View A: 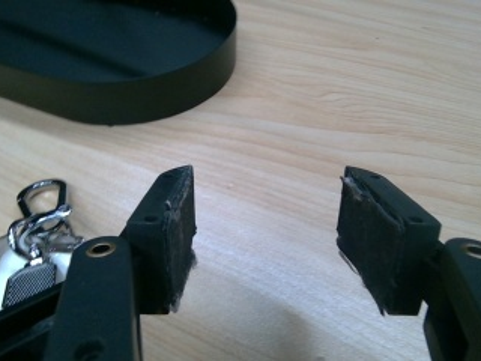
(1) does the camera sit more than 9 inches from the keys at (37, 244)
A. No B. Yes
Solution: A. No
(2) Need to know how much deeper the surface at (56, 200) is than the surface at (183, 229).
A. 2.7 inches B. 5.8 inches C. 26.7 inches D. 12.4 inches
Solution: A. 2.7 inches
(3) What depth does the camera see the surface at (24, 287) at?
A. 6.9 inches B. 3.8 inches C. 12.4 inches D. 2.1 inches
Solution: B. 3.8 inches
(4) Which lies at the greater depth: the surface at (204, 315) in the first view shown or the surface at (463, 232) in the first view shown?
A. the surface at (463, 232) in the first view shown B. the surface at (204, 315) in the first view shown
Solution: A. the surface at (463, 232) in the first view shown
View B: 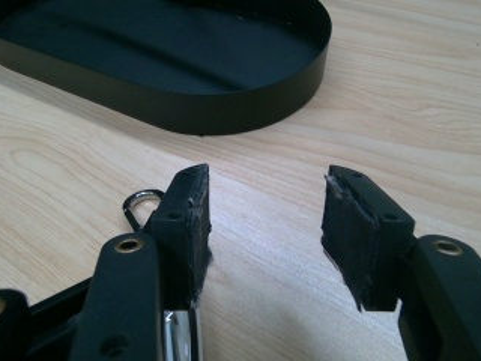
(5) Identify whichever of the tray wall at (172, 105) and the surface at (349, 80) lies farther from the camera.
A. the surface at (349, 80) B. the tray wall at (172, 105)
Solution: A. the surface at (349, 80)
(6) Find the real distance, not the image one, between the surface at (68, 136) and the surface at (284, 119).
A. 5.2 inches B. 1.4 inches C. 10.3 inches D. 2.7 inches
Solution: A. 5.2 inches
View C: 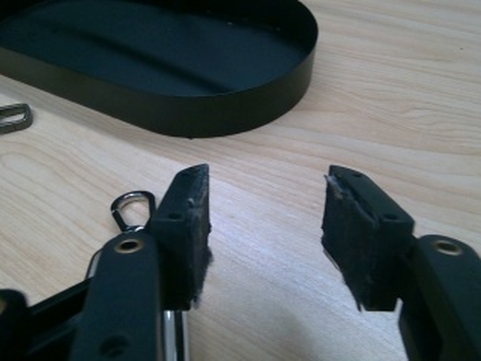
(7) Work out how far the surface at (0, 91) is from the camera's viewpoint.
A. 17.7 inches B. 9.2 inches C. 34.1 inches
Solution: B. 9.2 inches
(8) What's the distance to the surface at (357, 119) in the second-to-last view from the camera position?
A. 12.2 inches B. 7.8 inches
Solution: B. 7.8 inches
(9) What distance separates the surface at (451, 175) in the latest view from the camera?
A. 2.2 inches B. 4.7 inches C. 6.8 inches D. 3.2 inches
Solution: C. 6.8 inches
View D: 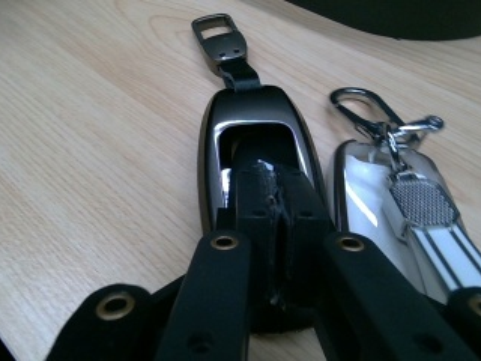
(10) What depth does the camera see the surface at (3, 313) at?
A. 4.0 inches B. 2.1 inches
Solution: A. 4.0 inches
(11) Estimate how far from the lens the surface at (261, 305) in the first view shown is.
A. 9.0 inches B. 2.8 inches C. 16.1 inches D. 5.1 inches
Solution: D. 5.1 inches
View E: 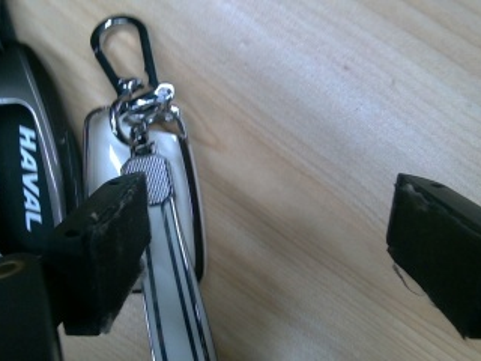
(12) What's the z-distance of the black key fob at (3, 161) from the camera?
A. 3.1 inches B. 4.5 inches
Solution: B. 4.5 inches
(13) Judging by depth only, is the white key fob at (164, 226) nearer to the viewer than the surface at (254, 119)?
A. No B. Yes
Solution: B. Yes
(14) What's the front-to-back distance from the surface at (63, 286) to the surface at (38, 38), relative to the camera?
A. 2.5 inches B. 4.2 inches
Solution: A. 2.5 inches
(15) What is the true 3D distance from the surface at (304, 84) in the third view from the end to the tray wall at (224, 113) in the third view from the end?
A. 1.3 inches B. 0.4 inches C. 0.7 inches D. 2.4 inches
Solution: D. 2.4 inches
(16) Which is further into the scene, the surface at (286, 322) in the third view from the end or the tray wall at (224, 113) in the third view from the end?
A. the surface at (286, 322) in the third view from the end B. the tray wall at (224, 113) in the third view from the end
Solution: B. the tray wall at (224, 113) in the third view from the end
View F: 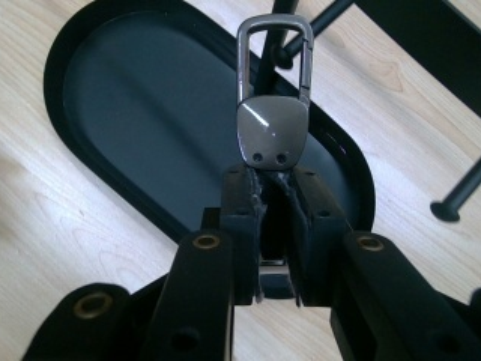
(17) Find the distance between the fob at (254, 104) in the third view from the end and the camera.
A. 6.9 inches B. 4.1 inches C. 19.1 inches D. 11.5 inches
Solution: B. 4.1 inches
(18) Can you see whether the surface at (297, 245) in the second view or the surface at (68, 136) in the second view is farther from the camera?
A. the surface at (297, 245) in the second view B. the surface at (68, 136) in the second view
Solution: B. the surface at (68, 136) in the second view
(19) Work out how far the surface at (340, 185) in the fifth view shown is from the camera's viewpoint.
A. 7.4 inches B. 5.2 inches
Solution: B. 5.2 inches
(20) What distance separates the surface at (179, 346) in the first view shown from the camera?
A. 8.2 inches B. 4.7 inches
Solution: B. 4.7 inches
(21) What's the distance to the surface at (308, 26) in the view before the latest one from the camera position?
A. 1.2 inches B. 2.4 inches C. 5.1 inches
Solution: C. 5.1 inches
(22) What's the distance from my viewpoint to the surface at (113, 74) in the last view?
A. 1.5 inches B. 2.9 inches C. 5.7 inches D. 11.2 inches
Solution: D. 11.2 inches
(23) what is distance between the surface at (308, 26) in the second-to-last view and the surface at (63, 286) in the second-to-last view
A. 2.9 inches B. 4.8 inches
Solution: B. 4.8 inches
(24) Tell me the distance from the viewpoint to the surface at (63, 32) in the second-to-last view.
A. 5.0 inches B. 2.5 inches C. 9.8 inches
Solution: A. 5.0 inches
